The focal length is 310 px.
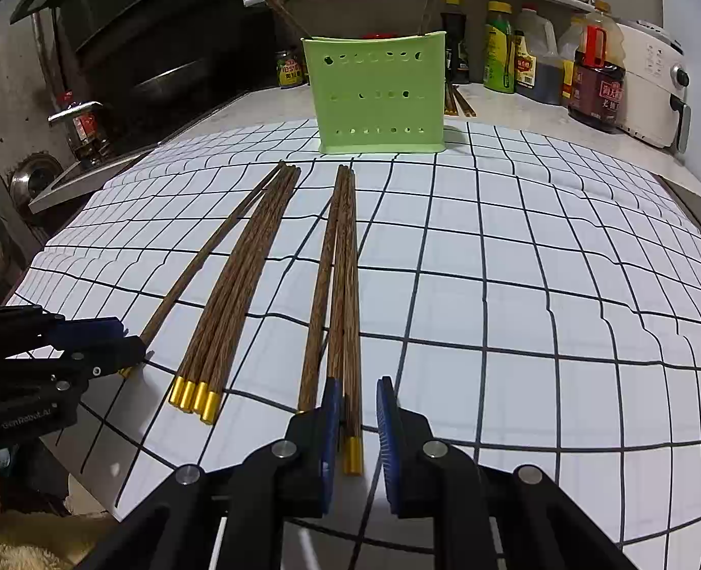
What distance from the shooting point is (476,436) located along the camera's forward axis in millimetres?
114

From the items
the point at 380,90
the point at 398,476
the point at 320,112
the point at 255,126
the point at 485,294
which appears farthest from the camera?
the point at 255,126

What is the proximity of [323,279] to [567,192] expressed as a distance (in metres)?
0.245

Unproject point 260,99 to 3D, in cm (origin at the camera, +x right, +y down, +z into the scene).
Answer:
(-22.5, -47.3, 67.7)

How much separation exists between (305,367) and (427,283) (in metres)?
0.083

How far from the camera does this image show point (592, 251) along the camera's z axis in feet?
0.599

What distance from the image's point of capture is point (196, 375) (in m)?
0.145

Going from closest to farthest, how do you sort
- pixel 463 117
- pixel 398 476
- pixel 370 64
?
pixel 398 476
pixel 370 64
pixel 463 117

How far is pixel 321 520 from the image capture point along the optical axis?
9.7 cm

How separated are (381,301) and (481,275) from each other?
0.063 m

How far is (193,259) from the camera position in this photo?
0.217 m

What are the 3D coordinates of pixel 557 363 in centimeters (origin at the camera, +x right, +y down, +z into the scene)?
(10.4, 3.7, 12.9)

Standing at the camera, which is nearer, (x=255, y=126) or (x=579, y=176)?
(x=579, y=176)

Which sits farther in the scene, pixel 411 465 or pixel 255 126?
pixel 255 126

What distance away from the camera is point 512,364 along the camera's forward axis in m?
0.134

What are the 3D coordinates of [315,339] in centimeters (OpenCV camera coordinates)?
(-1.8, 2.7, 15.6)

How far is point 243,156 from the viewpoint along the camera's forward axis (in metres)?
0.350

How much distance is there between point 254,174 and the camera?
308 mm

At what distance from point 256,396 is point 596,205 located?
318mm

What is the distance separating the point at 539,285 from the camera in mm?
165

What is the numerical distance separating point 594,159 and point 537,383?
14.97 inches

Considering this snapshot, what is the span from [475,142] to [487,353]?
0.963 feet

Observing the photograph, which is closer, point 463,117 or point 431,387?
point 431,387
